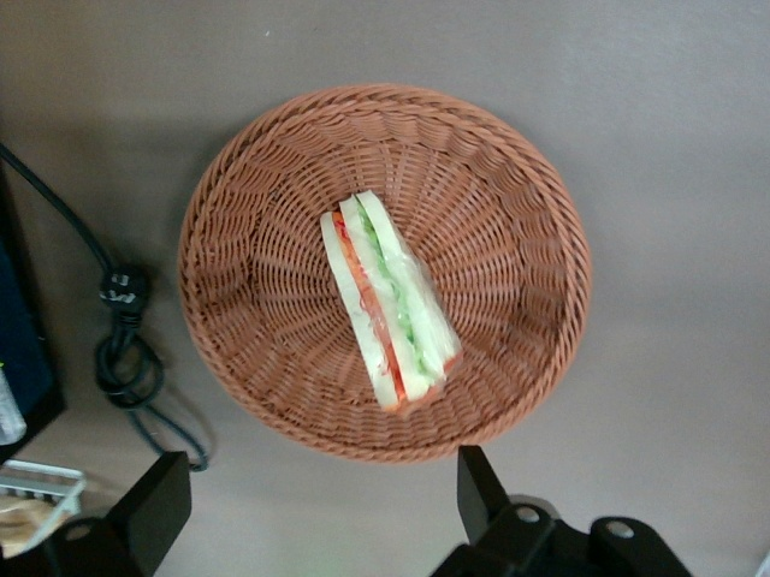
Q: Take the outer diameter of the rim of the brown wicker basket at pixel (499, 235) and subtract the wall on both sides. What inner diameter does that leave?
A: 27.1 cm
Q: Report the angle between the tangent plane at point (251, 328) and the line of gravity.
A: 30°
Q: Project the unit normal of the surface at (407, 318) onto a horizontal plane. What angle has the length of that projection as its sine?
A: 49°
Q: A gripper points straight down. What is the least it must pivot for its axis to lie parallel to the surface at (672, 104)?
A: 90°
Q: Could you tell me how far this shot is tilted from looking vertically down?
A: 23°
